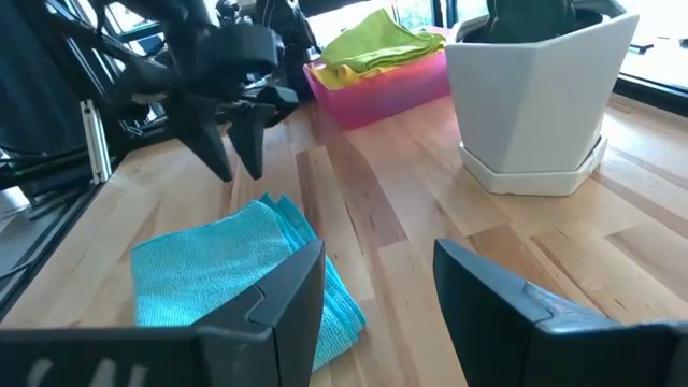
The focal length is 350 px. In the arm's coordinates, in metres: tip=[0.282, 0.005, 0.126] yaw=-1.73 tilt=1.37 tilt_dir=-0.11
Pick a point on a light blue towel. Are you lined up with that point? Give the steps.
Light blue towel: pixel (197, 264)
Where the gripper would land if lowered straight down: below the picture
Gap right in the picture ≈ -0.187 m
Gap up in the picture ≈ 0.158 m
Picture right, in the arm's axes = (cos(yaw), sin(yaw)) = (cos(-1.73), sin(-1.73)) = (-0.159, -0.987)
Picture up, in the arm's axes = (-sin(yaw), cos(yaw)) = (0.987, -0.159)
Move = gap right · picture right + gap up · picture up = -0.187 · (-0.159, -0.987) + 0.158 · (0.987, -0.159) = (0.186, 0.159) m
Target = tip + move = (0.282, 0.005) + (0.186, 0.159) = (0.468, 0.164) m
Distance to move = √(0.186² + 0.159²) = 0.245 m
Lined up (within 0.02 m)? 0.245 ≥ 0.02, so no
